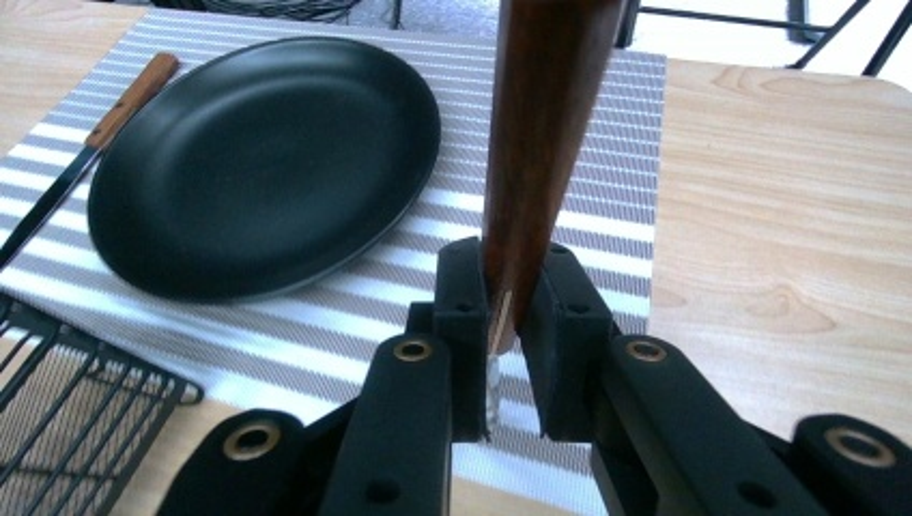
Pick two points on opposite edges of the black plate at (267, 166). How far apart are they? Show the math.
Actual span ≈ 20.9 cm
Edges: (99, 253), (428, 88)
Apparent span = √((428 − 99)² + (253 − 88)²) = 368 px
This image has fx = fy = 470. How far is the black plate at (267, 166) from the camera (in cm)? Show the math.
Distance from the camera = focal length × actual span / apparent span = 470 × 20.9 / 368 = 26.7 cm
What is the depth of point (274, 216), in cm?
27.5
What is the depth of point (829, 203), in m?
0.251
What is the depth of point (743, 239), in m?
0.245
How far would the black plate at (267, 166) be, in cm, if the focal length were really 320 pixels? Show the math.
Distance from the camera = focal length × actual span / apparent span = 320 × 20.9 / 368 = 18.2 cm
